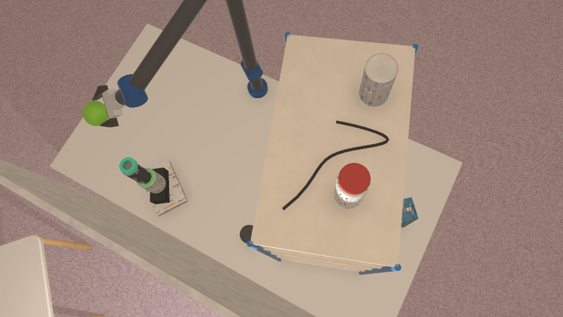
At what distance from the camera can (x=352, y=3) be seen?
2548mm

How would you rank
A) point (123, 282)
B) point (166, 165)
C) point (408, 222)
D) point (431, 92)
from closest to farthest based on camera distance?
point (408, 222) < point (166, 165) < point (123, 282) < point (431, 92)

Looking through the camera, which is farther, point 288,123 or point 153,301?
point 153,301

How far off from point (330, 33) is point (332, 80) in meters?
1.681

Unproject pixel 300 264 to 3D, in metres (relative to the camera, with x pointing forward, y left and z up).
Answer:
(1.516, -0.072, -0.398)

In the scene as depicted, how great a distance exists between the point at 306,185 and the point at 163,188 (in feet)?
2.811

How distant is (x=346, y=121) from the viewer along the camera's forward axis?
0.903 m

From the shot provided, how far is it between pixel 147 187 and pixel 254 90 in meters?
0.590

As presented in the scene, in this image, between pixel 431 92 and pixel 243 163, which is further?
pixel 431 92

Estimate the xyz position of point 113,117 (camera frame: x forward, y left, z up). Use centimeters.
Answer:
(128.0, 53.4, 13.1)

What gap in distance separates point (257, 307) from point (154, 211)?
1.945ft

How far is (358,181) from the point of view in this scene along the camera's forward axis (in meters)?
0.709

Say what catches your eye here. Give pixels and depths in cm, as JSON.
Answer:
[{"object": "can", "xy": [377, 79], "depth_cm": 79.4}]

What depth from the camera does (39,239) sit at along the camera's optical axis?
1800 mm

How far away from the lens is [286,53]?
0.965 meters

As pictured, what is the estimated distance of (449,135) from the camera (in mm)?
2250

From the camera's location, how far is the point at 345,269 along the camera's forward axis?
1486mm

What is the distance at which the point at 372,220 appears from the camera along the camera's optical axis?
0.836 m
